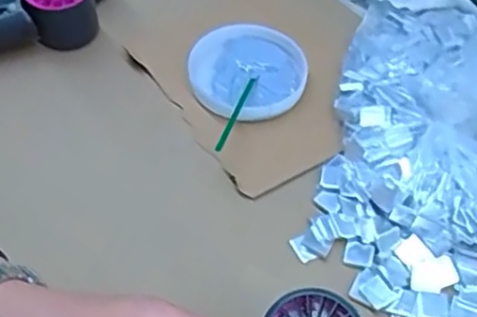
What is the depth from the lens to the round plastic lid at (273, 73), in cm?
55.7
